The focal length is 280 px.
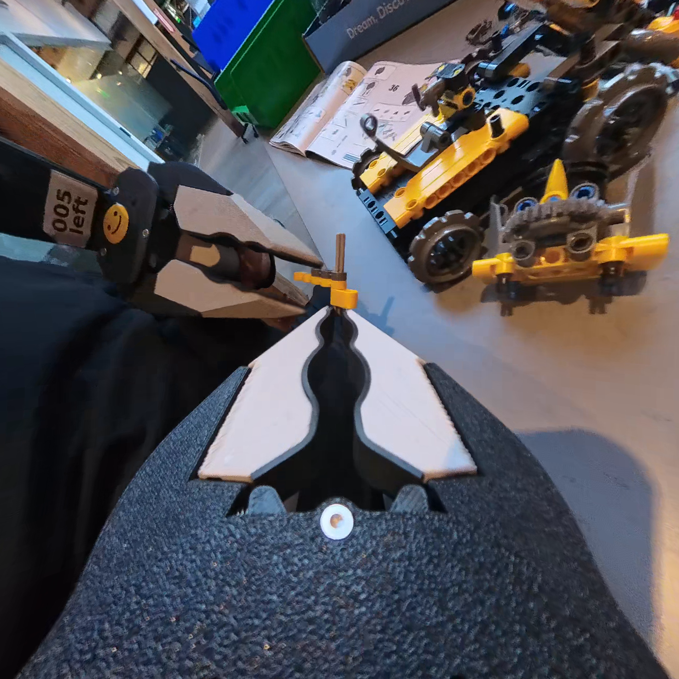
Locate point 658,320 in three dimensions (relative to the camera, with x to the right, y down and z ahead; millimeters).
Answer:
(116, -7, 104)

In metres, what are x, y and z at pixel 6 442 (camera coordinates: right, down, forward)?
(-0.166, 0.051, 0.142)

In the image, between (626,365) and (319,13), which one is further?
(319,13)

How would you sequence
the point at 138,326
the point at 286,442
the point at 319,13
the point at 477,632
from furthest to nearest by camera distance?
the point at 319,13 > the point at 138,326 > the point at 286,442 > the point at 477,632

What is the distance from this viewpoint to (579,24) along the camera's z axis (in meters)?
0.142

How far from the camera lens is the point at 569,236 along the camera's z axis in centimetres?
9.5

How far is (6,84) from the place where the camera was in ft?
2.103

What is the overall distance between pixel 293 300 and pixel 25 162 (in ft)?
0.493

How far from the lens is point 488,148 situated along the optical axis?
0.450 ft

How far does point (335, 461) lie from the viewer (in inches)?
6.31

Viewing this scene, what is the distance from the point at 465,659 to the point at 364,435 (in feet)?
0.132

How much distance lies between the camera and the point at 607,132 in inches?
4.72

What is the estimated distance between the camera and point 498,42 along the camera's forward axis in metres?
0.161

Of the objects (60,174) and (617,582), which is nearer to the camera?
(617,582)

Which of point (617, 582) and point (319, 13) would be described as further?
point (319, 13)

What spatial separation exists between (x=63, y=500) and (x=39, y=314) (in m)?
0.142

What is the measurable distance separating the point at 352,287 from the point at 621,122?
153 mm

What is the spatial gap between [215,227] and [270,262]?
0.077 m

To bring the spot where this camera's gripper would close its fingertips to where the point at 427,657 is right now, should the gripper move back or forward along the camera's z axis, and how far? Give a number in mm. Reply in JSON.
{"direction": "back", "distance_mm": 115}

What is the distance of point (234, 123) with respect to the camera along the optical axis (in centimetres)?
397.7

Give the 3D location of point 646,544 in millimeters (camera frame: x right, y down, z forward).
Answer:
(91, 60, 84)

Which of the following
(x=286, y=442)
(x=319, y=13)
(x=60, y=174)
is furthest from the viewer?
(x=319, y=13)

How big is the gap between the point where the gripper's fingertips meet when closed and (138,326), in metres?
0.166

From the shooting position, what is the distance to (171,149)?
4819mm

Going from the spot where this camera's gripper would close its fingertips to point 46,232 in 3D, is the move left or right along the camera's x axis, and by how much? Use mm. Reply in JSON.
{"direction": "left", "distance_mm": 168}

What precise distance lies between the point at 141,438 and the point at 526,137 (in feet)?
0.846

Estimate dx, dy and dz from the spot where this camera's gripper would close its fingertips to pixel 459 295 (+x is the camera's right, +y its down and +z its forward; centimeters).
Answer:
(6.7, -1.0, 0.4)
